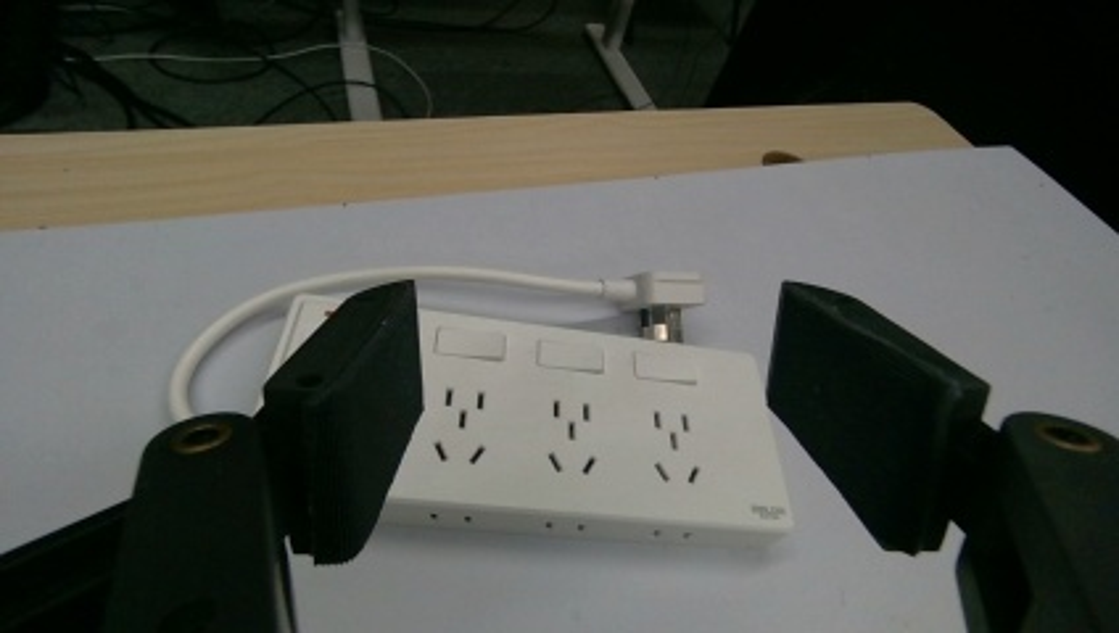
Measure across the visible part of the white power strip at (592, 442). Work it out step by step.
Actual size ≈ 8.6 cm
Edges: (585, 535), (601, 335)
Size in pixels = √((601 - 585)² + (535 - 335)²) = 201 px
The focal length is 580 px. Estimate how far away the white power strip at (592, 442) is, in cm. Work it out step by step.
Distance = focal length · actual size / size in pixels = 580 · 8.6 / 201 = 24.8 cm
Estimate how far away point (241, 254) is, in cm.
27.8
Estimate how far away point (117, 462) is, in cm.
21.1
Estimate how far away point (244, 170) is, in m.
0.34
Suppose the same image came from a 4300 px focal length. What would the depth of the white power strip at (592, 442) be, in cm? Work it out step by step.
Distance = focal length · actual size / size in pixels = 4300 · 8.6 / 201 = 184.0 cm
